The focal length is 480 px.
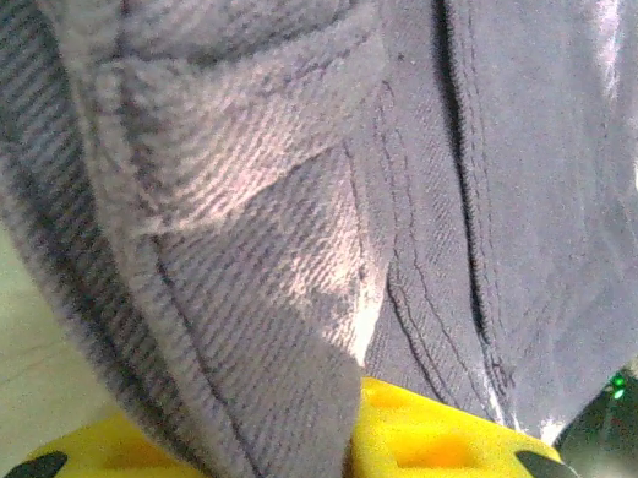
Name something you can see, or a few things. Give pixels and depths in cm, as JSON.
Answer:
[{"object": "cloth", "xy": [268, 170], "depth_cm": 5.5}]

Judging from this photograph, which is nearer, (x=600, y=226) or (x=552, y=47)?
(x=552, y=47)

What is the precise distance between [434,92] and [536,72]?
0.172 ft

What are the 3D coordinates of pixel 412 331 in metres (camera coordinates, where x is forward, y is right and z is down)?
(0.123, 0.023, 0.023)

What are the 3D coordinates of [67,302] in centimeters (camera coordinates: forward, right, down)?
(5.1, -2.8, 0.7)

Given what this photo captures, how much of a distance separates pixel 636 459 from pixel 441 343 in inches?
7.51

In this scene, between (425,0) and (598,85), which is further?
(598,85)

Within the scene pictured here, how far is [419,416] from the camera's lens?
0.074m

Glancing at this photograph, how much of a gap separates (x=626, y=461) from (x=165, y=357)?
282mm

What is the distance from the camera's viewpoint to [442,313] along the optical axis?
13.1 cm

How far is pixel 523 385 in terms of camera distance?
0.171 meters

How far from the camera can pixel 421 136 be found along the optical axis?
0.382 feet

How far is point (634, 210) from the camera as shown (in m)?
0.221

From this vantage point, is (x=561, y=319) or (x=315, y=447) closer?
(x=315, y=447)

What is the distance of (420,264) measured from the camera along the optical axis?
12.0cm

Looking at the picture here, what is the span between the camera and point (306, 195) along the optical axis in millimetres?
60

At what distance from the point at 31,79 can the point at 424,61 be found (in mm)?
90

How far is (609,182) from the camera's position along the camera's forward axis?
204 mm
